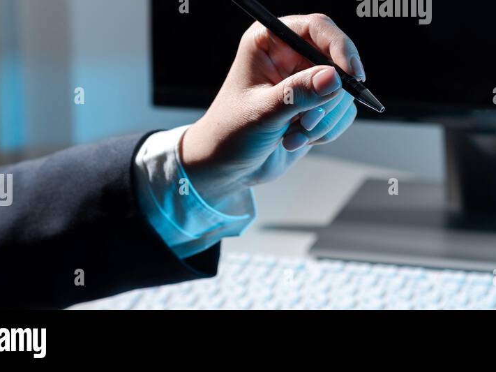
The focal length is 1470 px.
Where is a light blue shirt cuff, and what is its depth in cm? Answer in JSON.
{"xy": [182, 199], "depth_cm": 92.4}
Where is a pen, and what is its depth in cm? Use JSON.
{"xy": [295, 40], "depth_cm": 83.8}
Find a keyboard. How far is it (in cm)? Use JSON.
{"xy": [395, 287], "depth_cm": 99.4}
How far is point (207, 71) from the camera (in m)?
1.138
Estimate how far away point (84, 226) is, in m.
0.934
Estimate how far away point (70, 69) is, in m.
1.439
